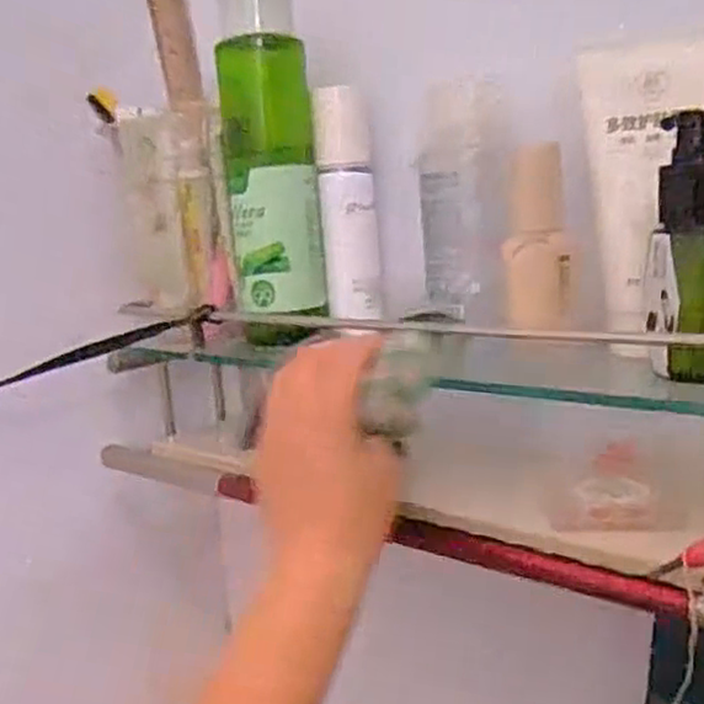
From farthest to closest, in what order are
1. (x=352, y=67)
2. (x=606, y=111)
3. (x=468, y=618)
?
1. (x=468, y=618)
2. (x=352, y=67)
3. (x=606, y=111)

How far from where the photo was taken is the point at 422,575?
64.8cm

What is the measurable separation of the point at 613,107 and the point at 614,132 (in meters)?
0.01

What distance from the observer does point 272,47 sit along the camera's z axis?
519 millimetres

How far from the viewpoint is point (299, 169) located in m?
0.52

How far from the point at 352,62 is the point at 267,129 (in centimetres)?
6.8

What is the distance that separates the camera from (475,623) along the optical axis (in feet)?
2.10

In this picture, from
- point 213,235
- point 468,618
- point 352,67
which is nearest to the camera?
point 352,67

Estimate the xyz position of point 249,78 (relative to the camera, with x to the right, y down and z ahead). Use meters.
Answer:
(-0.064, -0.172, 0.524)

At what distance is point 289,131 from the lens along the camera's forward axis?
0.53 meters

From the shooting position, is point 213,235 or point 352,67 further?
point 213,235

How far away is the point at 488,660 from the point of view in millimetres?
632

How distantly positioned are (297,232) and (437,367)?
17.0cm

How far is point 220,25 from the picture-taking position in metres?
0.52

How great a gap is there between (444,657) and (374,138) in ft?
1.31

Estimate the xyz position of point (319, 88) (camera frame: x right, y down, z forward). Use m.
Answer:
(-0.020, -0.167, 0.525)

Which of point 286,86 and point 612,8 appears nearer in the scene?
point 612,8

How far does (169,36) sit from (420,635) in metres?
0.47

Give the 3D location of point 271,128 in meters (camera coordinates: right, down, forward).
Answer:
(-0.052, -0.143, 0.533)

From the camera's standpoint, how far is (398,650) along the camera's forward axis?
0.64 m

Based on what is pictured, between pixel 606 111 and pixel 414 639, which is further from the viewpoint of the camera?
pixel 414 639

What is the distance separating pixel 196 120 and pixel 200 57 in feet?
0.12

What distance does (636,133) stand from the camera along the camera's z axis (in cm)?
40.2
